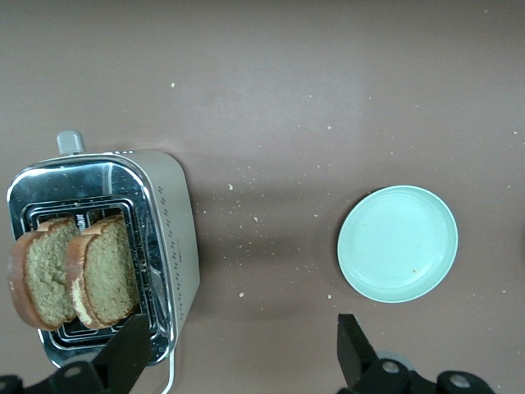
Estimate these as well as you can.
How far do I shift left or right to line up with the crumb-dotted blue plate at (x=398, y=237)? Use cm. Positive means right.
23.2

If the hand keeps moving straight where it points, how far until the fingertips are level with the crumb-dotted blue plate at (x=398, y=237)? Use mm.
363

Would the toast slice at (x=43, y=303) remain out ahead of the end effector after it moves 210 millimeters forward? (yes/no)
no

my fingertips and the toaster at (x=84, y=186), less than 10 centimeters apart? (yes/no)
no

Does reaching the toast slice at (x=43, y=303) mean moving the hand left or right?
left

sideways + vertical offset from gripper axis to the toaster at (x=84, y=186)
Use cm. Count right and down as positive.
[-17.2, -6.2]

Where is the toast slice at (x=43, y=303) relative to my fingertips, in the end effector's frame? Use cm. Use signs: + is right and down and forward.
[-20.3, 4.8, 13.4]

